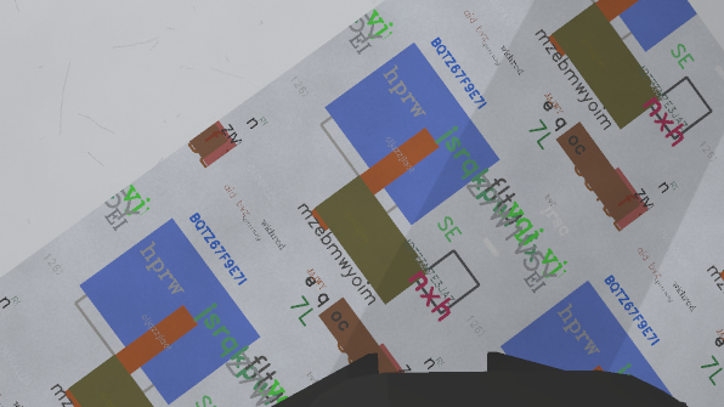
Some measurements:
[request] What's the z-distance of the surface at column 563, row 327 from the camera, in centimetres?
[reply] 14.6
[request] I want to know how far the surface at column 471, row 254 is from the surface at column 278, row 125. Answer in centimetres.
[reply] 7.8
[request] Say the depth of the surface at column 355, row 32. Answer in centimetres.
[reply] 14.8
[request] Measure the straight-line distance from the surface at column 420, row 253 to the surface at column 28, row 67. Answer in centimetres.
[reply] 14.5
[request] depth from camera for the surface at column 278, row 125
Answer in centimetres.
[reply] 14.7
